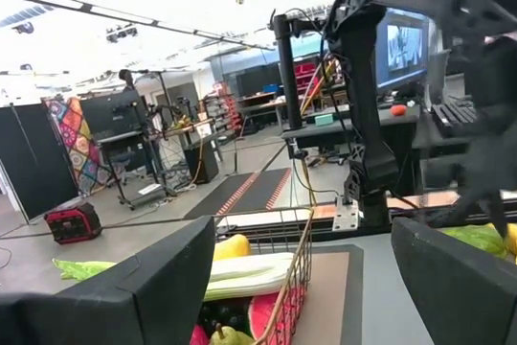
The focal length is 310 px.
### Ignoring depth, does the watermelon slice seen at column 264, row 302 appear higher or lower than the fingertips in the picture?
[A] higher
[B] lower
B

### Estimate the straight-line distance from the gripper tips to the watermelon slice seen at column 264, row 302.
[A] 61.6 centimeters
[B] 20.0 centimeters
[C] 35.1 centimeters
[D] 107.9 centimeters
C

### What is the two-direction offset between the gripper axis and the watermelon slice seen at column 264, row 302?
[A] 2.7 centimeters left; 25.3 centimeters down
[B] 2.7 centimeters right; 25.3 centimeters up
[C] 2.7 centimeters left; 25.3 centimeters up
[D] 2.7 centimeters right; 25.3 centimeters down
A

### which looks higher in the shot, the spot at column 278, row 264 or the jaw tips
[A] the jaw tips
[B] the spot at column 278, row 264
A

